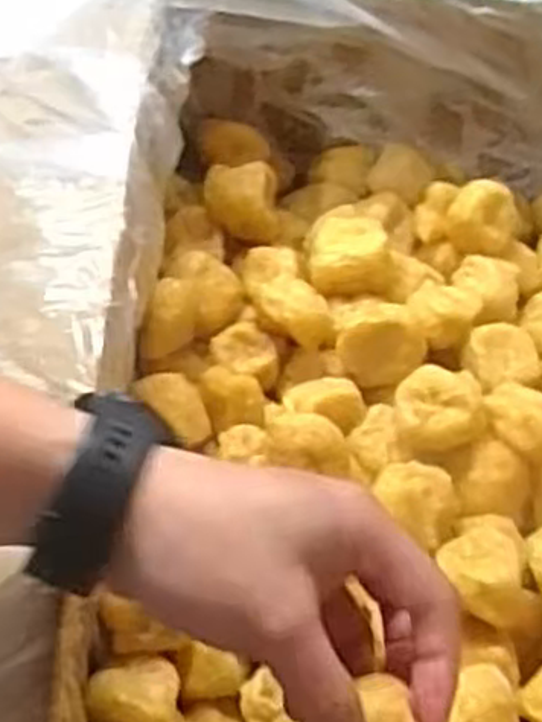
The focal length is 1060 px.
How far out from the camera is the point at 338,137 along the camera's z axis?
72.5cm

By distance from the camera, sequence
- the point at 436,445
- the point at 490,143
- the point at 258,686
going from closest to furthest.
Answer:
the point at 258,686, the point at 436,445, the point at 490,143

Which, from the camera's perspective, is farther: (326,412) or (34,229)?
(326,412)

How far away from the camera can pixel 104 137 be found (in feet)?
1.74

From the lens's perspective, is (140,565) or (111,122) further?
(111,122)

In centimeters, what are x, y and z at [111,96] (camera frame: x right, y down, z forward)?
(-8.2, -13.6, 53.5)

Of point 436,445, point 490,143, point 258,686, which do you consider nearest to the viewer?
point 258,686

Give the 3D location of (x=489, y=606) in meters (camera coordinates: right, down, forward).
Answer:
(0.095, 0.107, 0.478)

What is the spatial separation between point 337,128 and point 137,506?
17.34 inches

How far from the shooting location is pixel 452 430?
540mm

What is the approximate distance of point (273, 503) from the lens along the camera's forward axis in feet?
1.16

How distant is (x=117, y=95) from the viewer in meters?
0.54

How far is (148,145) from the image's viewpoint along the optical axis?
54.5cm

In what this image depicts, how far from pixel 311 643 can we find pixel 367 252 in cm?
31.4

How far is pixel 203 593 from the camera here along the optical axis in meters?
0.34

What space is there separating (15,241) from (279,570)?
0.24 m

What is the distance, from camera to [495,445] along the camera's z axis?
1.807 ft

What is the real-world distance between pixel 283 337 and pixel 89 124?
16.5 cm

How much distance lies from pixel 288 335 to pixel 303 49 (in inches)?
7.22

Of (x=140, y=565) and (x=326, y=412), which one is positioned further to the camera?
(x=326, y=412)

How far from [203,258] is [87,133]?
105mm

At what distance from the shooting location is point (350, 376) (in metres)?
0.59

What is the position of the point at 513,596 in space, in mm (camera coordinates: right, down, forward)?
(106, 102, 476)
